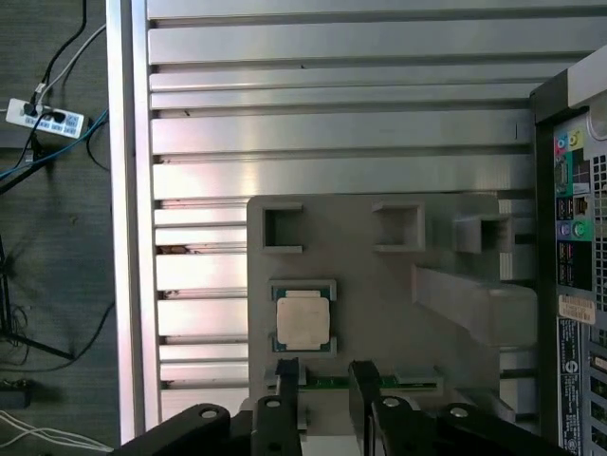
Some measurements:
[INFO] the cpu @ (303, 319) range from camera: 30.5 centimeters
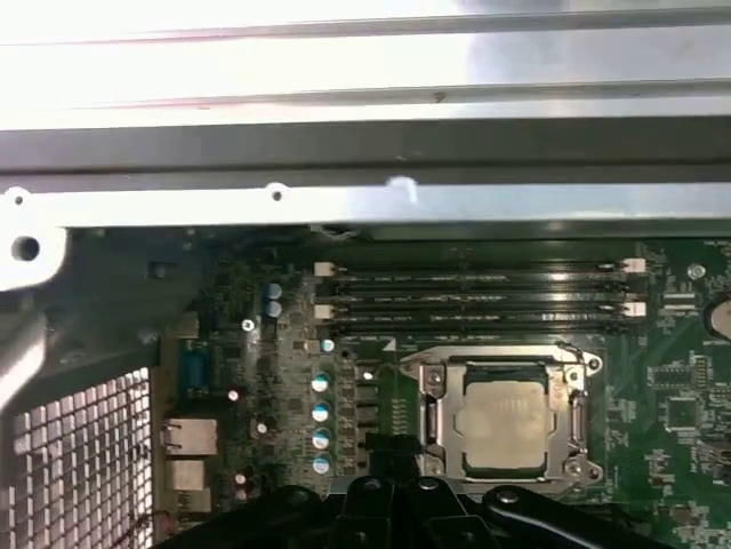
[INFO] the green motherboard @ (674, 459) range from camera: 23.1 centimeters
